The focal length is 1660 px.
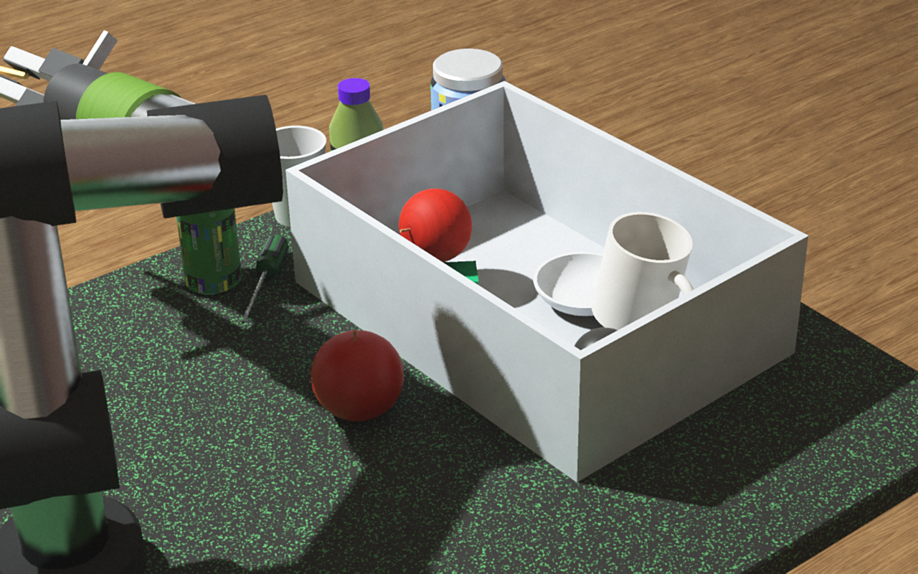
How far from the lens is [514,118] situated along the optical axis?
5.287ft

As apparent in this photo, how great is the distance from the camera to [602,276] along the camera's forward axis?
141.4cm

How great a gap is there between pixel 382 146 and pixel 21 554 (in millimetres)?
529

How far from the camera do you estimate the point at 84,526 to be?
1.17 metres

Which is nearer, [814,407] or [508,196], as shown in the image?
[814,407]

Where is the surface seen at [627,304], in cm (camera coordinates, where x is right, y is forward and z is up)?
(14.2, 140.3, -1.5)

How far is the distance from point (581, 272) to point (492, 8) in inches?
103.45

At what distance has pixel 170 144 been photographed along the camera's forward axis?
119.1cm

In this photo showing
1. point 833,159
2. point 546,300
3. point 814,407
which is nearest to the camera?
point 814,407

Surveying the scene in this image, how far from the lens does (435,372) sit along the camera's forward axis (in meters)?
1.41

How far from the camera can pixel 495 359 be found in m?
1.32

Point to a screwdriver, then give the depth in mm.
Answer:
(268, 263), 1537 mm

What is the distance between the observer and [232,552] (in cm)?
124.1

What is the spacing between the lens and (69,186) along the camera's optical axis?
1.09 m

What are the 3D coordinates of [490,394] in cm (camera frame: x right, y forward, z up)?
(2.6, 135.1, -8.8)

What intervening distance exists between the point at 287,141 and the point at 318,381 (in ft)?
1.20

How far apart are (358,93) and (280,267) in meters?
0.18

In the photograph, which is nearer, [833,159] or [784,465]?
[784,465]
